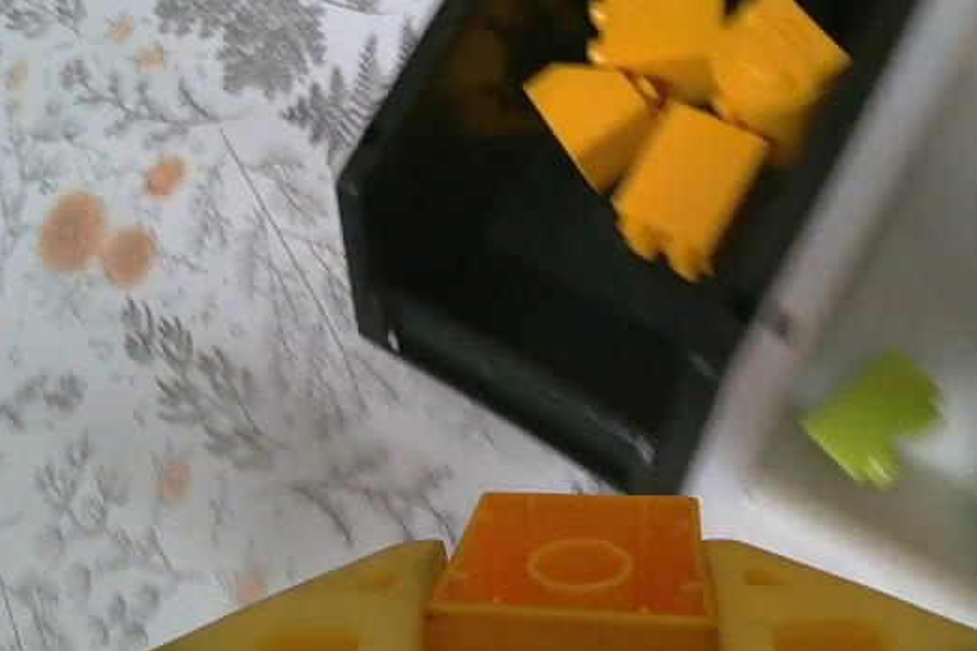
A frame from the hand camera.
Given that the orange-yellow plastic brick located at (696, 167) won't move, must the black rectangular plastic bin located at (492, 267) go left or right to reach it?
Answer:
right
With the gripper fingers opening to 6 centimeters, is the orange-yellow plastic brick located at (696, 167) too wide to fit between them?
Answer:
no
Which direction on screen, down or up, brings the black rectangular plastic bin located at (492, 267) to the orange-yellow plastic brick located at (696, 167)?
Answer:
up
